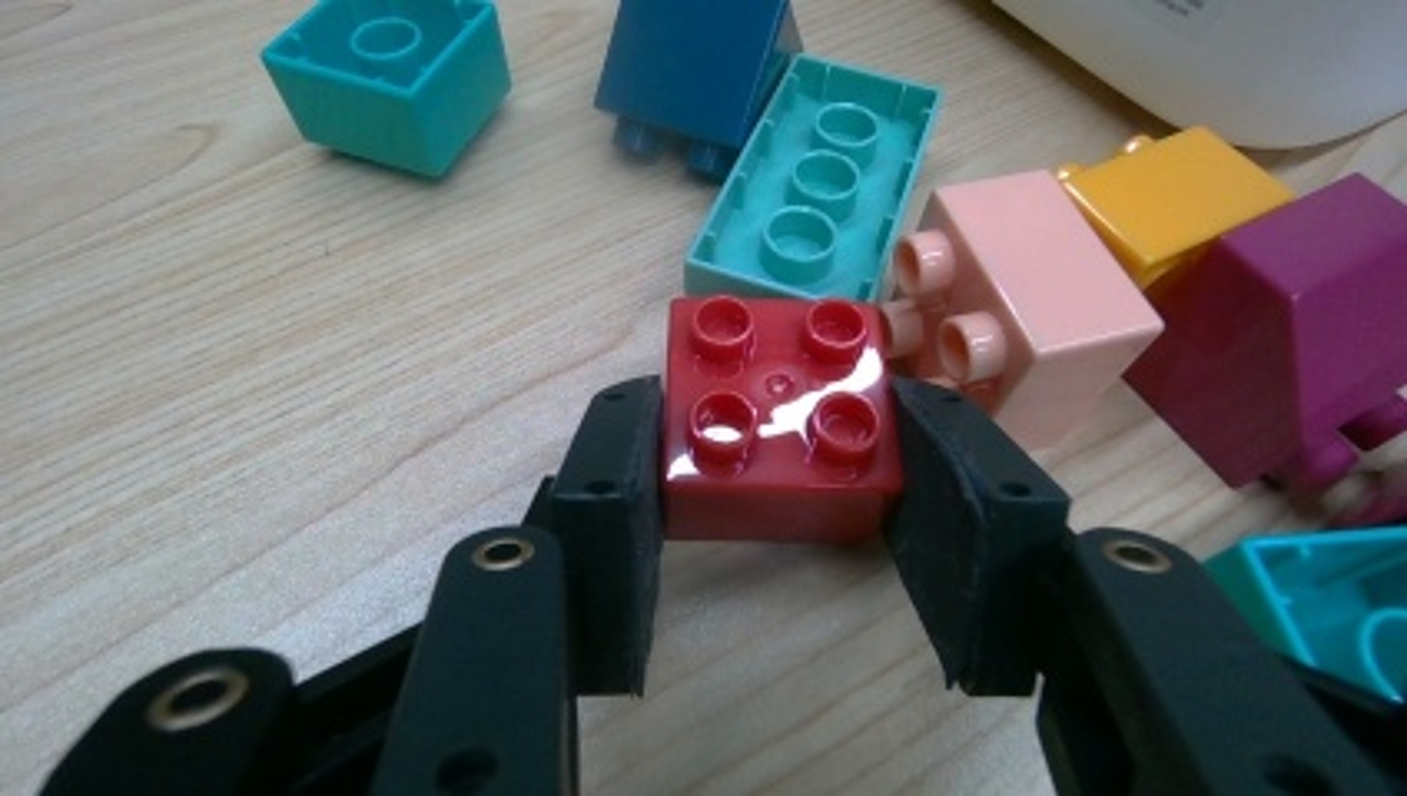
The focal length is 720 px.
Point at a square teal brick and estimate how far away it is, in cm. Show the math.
Pixel: (386, 77)
Edges: (277, 89), (509, 89)
Apparent size = 509 - 277 = 232 px
Real size: about 4.3 cm
Depth = focal length * real size / apparent size = 720 * 4.3 / 232 = 13.3 cm
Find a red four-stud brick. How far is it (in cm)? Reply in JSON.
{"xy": [781, 426], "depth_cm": 8.9}
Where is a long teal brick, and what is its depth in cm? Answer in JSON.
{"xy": [814, 200], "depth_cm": 13.1}
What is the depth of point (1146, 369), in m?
0.122
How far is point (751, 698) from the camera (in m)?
0.097
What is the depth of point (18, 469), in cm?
11.1
